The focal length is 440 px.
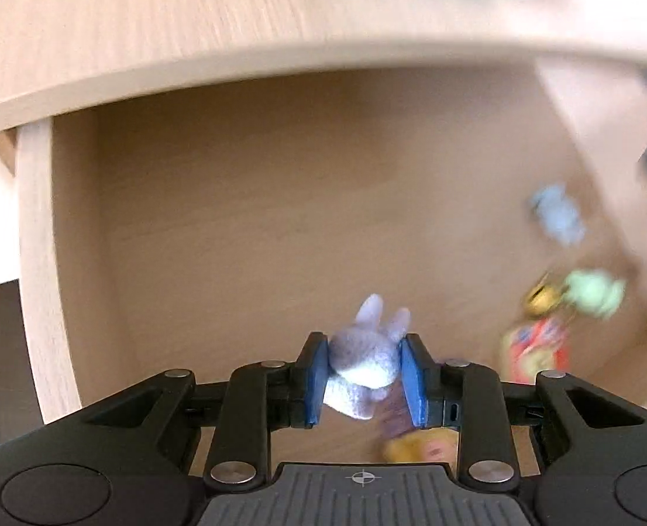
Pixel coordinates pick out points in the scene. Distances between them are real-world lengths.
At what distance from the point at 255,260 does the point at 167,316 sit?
6.0cm

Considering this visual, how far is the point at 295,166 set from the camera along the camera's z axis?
0.27m

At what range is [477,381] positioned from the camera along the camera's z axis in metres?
0.09

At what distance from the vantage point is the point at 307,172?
27.3 centimetres

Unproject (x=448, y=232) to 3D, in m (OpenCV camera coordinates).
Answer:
(0.082, -0.020, 0.280)

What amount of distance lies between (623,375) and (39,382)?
0.33m

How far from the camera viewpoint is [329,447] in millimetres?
227

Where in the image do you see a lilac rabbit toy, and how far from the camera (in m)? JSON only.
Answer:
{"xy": [364, 364], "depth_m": 0.133}

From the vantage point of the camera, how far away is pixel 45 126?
15.4cm

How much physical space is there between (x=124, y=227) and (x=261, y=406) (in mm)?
193

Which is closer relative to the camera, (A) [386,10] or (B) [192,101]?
(A) [386,10]

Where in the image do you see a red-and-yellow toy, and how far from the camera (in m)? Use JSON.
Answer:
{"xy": [536, 351], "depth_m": 0.252}

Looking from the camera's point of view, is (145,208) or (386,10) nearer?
(386,10)

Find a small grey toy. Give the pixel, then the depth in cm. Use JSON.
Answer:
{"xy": [557, 213], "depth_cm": 30.4}

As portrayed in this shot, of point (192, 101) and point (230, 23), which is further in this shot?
point (192, 101)

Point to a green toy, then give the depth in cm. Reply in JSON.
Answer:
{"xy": [595, 294], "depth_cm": 27.7}

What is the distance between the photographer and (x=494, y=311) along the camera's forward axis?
0.27 metres

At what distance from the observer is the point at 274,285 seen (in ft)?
0.81

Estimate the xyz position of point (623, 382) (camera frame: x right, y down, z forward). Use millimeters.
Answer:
(197, 83, 235)

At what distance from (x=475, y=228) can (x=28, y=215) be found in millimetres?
264

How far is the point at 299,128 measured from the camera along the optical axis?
281mm

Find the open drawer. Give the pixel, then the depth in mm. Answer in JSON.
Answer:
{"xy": [255, 205], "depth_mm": 259}
